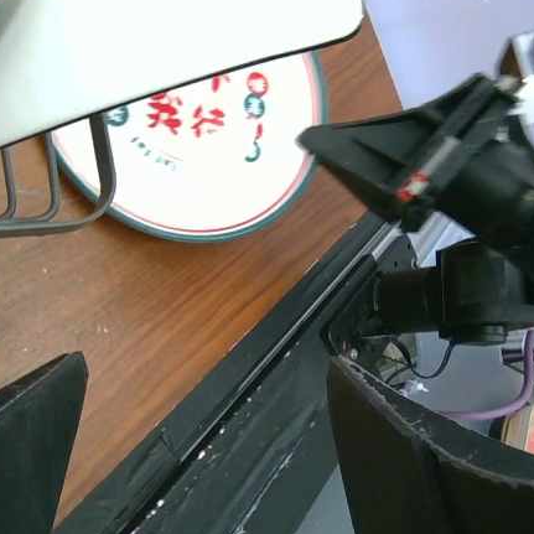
The along-axis distance from the fingertips to the white square plate at <136, 46> works out to 41 millimeters.
Relative to the gripper, the white square plate at <136, 46> is on the left.
